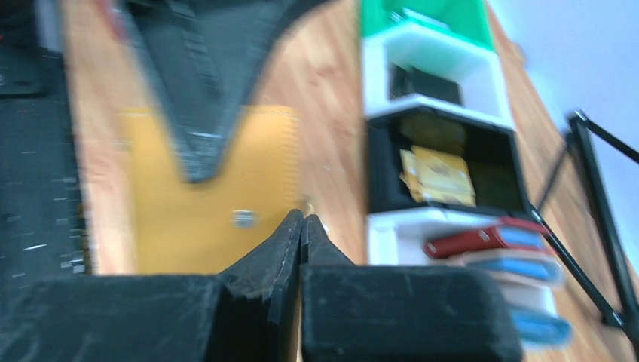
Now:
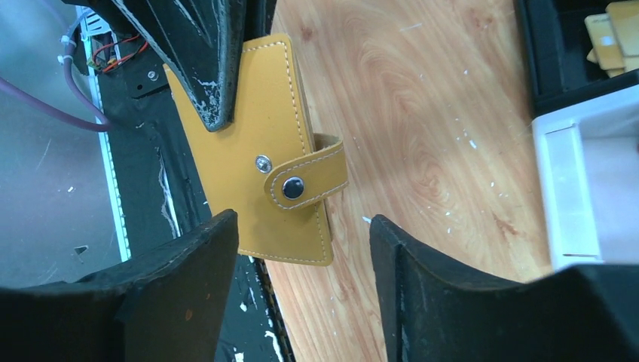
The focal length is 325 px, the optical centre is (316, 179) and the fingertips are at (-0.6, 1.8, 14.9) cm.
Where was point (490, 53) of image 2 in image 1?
[344, 158]
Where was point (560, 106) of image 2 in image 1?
[384, 209]
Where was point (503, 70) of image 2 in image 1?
[351, 173]
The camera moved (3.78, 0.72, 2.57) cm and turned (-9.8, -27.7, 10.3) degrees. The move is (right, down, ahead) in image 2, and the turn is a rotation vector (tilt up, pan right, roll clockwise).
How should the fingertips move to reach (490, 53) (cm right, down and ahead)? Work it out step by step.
In image 1: (344, 158)
Lens distortion: small, but the shift is too small to rely on once the turn is undone
Depth by eye: about 29.8 cm
Right of the camera: about 16.2 cm
Down from the camera: about -11.6 cm
From the fingertips = (right, down, depth) - fingertips = (16.2, -11.6, 29.8) - (-0.6, 1.8, 14.9) = (16.8, -13.4, 14.9) cm
Would the fingertips close on that exact spot? no
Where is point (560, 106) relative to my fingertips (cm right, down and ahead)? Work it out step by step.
In image 1: (384, 209)
Lens distortion: small, but the shift is too small to rely on once the turn is undone
Depth by eye: about 23.4 cm
Right of the camera: about 17.9 cm
Down from the camera: about -5.3 cm
From the fingertips = (right, down, depth) - fingertips = (17.9, -5.3, 23.4) - (-0.6, 1.8, 14.9) = (18.5, -7.1, 8.5) cm
Would the fingertips close on that exact spot? no
